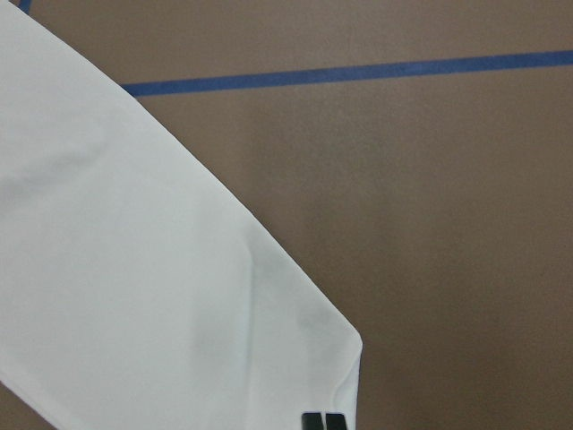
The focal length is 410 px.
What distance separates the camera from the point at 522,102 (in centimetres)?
24.3

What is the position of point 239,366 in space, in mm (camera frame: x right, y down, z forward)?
(-25, 81, 219)

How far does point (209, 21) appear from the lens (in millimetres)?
287

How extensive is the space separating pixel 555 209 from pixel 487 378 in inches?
3.86

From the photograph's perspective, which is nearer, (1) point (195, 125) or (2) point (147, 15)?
(1) point (195, 125)

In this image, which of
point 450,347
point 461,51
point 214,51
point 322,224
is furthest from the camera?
point 214,51

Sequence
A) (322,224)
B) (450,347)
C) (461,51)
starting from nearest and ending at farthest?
(450,347), (322,224), (461,51)

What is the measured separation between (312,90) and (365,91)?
0.03 metres

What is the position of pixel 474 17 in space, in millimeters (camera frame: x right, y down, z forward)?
(119, -125, 263)

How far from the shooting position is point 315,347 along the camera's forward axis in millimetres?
217

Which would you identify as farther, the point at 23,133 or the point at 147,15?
the point at 147,15

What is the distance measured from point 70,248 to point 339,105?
0.19 meters

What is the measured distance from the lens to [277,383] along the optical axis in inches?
8.43

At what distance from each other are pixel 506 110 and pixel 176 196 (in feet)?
0.66

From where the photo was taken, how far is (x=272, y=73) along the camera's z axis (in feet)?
0.88

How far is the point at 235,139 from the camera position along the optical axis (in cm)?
25.9

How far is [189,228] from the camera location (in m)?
0.24

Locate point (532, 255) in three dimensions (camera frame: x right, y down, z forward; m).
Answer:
(0.130, 0.022, 0.219)

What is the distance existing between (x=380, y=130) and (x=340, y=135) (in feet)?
0.08

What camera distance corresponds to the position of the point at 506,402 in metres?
0.20

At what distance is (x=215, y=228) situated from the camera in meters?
0.24

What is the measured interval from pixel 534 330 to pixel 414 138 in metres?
0.12

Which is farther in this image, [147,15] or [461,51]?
[147,15]
